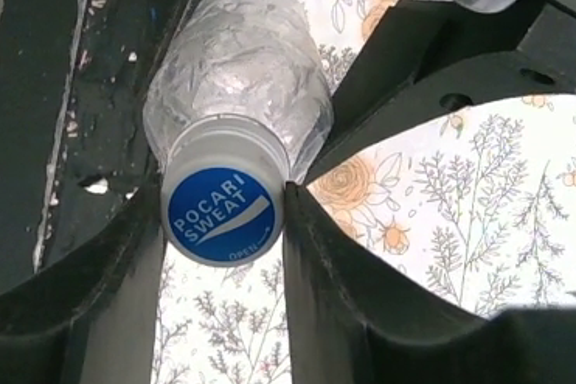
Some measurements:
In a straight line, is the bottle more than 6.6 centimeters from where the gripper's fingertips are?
nope
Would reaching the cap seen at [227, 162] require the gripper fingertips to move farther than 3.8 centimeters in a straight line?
nope
